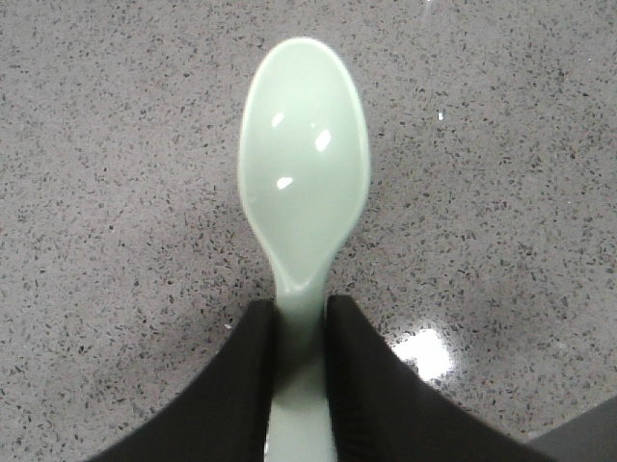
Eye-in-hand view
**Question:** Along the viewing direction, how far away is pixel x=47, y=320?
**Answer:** I'd estimate 24.4 cm.

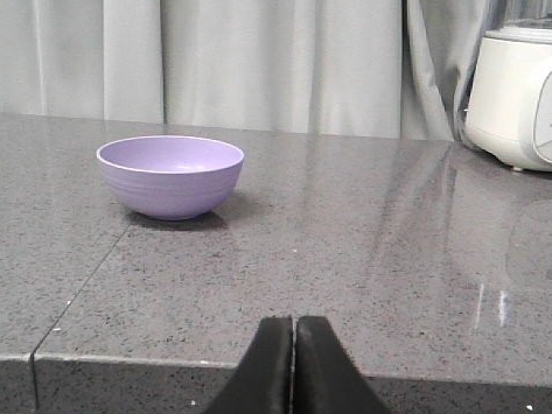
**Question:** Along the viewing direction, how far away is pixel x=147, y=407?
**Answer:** I'd estimate 34.3 cm.

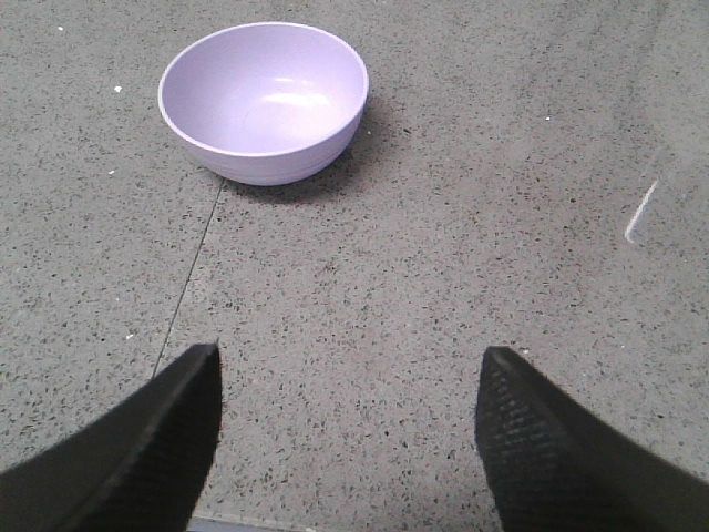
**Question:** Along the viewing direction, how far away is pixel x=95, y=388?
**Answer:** I'd estimate 29.6 cm.

